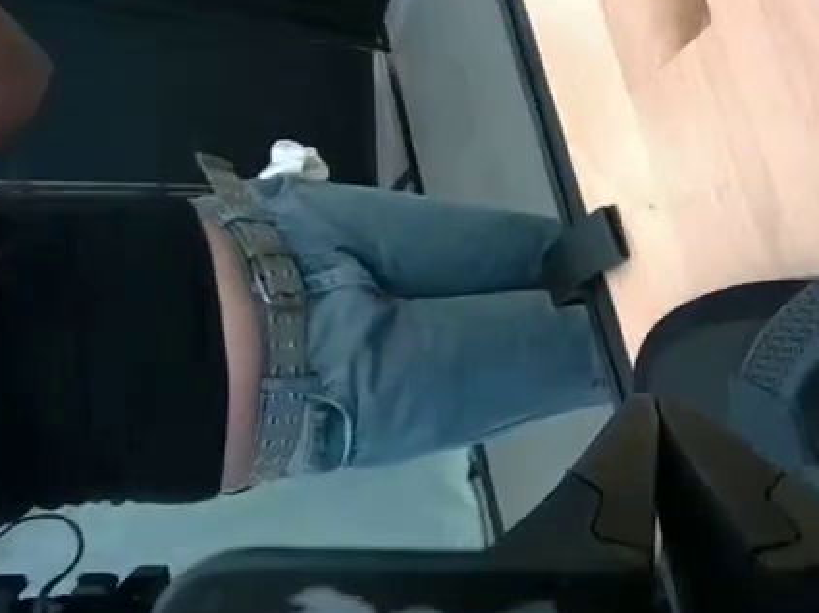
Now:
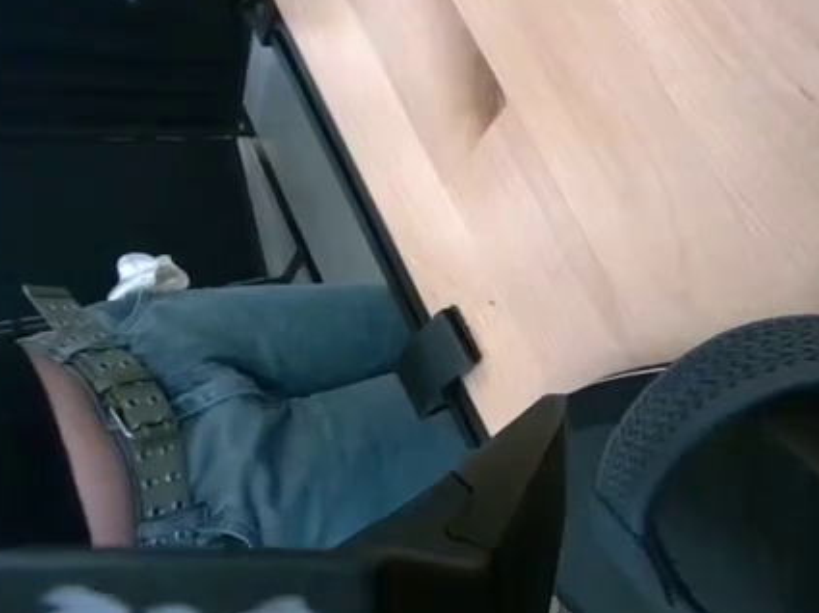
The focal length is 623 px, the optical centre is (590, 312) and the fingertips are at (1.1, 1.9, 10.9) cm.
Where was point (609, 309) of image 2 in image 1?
[769, 222]
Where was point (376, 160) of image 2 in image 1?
[565, 64]
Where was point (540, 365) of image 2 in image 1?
[688, 267]
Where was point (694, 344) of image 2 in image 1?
out of view
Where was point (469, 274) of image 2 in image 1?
[634, 179]
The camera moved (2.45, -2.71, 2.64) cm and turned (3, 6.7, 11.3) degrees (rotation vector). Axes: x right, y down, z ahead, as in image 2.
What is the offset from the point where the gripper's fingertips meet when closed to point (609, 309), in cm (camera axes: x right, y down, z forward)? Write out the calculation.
In image 1: (769, 222)
Lens distortion: small
Without the rotation = (769, 222) rotated by (-3, -6.7, -11.3) degrees = (675, 232)
Parallax in y = 232 - 309 = -77 px
Pixels from centre = 232 - 312 = -80 px
Depth = (focal length * move down - pixels from centre * move ahead) / parallax = (623 * (-2.71) - (-80) * 2.64) / (-77) = (-1688.33 - (-211.2)) / (-77) = -1477.13 / (-77) = 19.2 cm
Right of the camera = (x - centre x) * depth / focal length = (609 - 590) * 19.2 / 623 = 0.6 cm
Down from the camera = (y - centre y) * depth / focal length = (309 - 312) * 19.2 / 623 = -0.1 cm
From the fingertips = (right, down, depth) - fingertips = (0.6, -0.1, 19.2) - (1.1, 1.9, 10.9) = (-0.5, -2.0, 8.3) cm
Between the fingers? no
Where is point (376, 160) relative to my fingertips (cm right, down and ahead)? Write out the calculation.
In image 1: (565, 64)
Lens distortion: small
Without the rotation = (565, 64) rotated by (-3, -6.7, -11.3) degrees = (448, 114)
Parallax in x = 448 - 376 = 72 px
Pixels from centre = 448 - 590 = -142 px
Depth = (focal length * move right - pixels from centre * move ahead) / parallax = (623 * 2.45 - (-142) * 2.64) / 72 = (1526.35 - (-374.88)) / 72 = 1901.23 / 72 = 26.4 cm
Right of the camera = (x - centre x) * depth / focal length = (376 - 590) * 26.4 / 623 = -9.1 cm
Down from the camera = (y - centre y) * depth / focal length = (160 - 312) * 26.4 / 623 = -6.4 cm
From the fingertips = (right, down, depth) - fingertips = (-9.1, -6.4, 26.4) - (1.1, 1.9, 10.9) = (-10.2, -8.3, 15.5) cm
Between the fingers? no
